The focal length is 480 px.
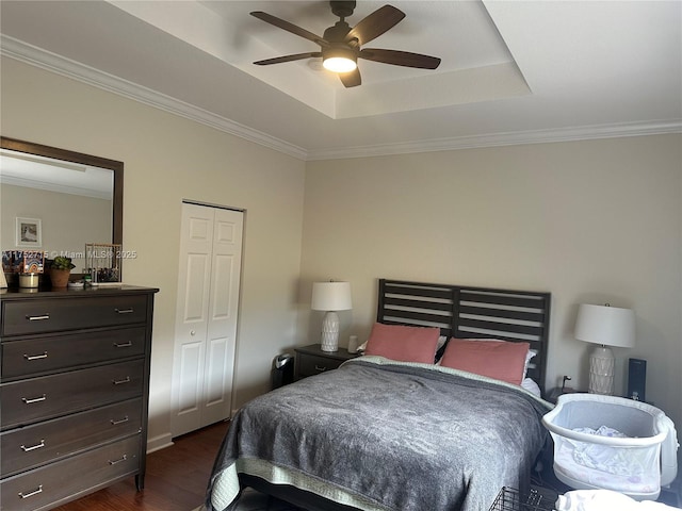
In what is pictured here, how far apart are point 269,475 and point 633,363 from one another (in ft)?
8.23

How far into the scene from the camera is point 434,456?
2.13m

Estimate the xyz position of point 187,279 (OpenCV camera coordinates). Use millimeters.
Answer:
(-1210, 188, 3764)

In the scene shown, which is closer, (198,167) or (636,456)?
(636,456)

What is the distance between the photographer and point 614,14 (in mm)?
2041

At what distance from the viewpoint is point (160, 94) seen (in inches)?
130

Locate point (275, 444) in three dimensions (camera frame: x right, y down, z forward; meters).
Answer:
(-0.34, 0.98, 2.48)

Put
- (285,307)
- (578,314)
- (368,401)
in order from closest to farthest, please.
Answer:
(368,401) < (578,314) < (285,307)

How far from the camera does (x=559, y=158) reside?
12.1 feet

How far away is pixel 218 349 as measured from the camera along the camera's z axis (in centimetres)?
411

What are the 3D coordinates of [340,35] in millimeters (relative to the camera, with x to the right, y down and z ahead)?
(-2, -1007, 2191)

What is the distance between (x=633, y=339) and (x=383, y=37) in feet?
8.22

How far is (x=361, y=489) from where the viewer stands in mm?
2227

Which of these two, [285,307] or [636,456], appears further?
[285,307]

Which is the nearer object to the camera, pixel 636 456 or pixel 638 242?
pixel 636 456

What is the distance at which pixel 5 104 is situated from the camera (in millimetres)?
2590

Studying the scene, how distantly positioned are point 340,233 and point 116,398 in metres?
2.54

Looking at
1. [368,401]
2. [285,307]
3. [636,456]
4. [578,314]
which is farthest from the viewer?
[285,307]

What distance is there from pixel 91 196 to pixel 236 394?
7.12 feet

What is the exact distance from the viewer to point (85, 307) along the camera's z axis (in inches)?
101

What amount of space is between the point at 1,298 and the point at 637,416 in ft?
11.2

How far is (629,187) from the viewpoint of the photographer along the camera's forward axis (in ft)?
11.3

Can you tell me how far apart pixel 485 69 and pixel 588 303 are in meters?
1.84
